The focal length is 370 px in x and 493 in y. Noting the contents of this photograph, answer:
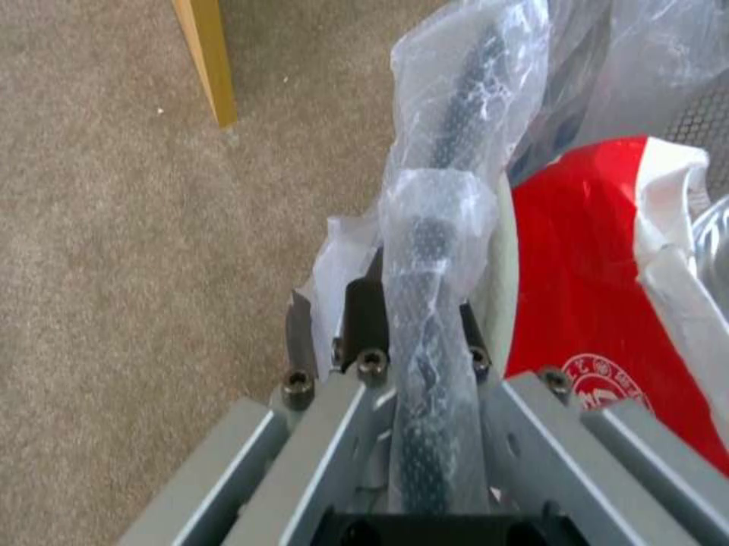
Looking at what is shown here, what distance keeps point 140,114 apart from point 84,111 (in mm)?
59

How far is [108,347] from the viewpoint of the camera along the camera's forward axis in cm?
34.4

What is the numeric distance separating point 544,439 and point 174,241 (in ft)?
1.282

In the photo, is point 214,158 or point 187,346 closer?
point 187,346

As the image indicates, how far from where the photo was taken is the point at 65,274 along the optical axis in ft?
1.176

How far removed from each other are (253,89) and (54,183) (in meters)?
0.224

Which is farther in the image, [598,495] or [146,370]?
[146,370]

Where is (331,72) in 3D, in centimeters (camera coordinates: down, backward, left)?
(-19.8, -48.1, 4.2)

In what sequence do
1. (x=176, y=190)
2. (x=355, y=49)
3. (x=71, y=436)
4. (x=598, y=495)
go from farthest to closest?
(x=355, y=49) > (x=176, y=190) > (x=71, y=436) > (x=598, y=495)

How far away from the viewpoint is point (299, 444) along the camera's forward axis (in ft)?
0.241

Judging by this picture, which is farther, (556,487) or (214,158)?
(214,158)

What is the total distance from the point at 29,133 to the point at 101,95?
0.076 meters

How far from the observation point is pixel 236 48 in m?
0.472

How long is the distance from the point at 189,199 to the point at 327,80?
20.4 centimetres

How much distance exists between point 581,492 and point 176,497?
0.070 metres

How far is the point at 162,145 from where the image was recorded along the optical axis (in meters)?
0.415

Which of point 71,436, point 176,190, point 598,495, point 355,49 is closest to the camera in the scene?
point 598,495

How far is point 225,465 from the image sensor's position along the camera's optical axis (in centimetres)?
6.9

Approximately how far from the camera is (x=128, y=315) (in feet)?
1.165

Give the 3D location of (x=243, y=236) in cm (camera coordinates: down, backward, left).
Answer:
(-3.1, -39.5, 12.8)

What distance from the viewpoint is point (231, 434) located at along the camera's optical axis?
3.03 inches

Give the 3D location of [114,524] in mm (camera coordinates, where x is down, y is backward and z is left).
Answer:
(154, -303, 205)

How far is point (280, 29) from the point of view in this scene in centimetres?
49.4
